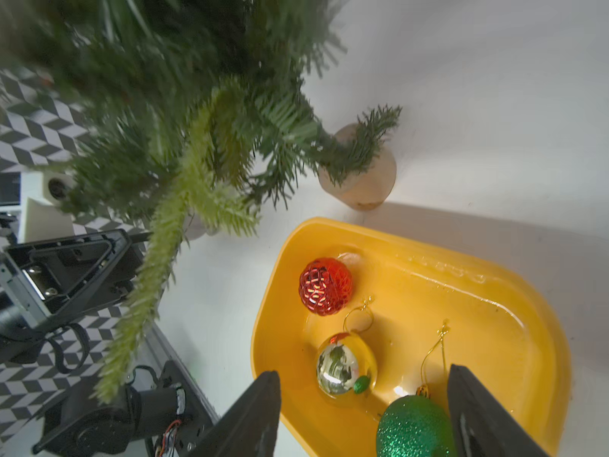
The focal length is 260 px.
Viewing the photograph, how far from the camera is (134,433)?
0.379 meters

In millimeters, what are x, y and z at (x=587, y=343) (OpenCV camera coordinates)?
(179, 68, 137)

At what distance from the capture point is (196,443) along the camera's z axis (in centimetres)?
36.0

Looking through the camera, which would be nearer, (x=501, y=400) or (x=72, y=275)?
(x=501, y=400)

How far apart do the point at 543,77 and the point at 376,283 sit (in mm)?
226

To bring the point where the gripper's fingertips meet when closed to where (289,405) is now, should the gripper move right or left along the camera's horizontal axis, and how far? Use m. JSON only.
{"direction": "left", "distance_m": 0.031}

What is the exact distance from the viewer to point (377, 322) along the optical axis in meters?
0.234

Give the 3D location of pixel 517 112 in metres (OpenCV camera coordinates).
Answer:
(0.189, -0.096, 0.206)

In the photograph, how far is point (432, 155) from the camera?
0.248 meters

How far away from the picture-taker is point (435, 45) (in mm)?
281

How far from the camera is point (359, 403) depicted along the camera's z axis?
0.221 metres

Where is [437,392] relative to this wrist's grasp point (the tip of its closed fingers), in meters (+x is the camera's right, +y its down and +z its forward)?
(0.086, 0.065, 0.092)

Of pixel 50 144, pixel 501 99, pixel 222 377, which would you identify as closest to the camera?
pixel 501 99

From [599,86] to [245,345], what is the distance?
1.436 feet

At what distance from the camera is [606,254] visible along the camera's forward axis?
14.1cm

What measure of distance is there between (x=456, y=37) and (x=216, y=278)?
46.1 centimetres

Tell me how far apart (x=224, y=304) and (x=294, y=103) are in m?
0.362

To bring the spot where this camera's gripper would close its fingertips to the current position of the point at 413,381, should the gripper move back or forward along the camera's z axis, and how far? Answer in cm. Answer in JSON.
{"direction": "forward", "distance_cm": 10.6}

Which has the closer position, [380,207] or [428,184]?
[428,184]

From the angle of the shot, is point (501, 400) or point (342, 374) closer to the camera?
point (501, 400)

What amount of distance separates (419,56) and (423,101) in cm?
6.1

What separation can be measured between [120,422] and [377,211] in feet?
1.363

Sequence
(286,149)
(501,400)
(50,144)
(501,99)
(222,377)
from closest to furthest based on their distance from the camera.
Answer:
1. (286,149)
2. (501,400)
3. (501,99)
4. (222,377)
5. (50,144)

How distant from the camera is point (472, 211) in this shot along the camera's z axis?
206 mm

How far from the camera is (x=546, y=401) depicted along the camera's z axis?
0.408 ft

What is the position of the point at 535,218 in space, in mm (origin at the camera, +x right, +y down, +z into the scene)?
(177, -7, 174)

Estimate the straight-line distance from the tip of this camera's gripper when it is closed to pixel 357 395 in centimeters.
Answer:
14.8
